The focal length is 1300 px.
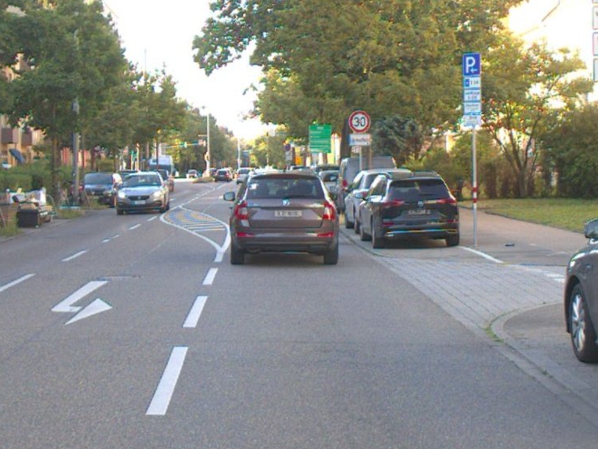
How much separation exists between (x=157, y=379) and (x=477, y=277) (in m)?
9.21

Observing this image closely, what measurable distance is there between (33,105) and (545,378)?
1479 inches

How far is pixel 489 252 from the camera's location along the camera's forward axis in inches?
937

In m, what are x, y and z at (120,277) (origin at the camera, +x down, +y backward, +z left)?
(0.72, -18.64, 2.56)

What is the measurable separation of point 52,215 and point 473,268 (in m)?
26.7

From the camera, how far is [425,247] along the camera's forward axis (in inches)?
1037

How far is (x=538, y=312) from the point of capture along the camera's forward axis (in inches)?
559

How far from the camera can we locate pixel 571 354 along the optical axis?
11.0 metres

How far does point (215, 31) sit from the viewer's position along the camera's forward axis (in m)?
46.0

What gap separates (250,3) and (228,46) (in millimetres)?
3338

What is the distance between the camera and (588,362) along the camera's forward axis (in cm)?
1058

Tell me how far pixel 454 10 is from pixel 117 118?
27.8m

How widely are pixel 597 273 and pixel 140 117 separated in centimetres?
5801

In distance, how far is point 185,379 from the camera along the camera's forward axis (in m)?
9.71

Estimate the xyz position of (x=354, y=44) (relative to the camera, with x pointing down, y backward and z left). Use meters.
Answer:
(-4.93, -37.32, -1.59)

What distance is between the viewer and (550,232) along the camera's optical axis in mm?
29822

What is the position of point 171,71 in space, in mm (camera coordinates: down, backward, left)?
(-8821, -78776, 7705)

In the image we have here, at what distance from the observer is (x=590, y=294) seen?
33.7ft
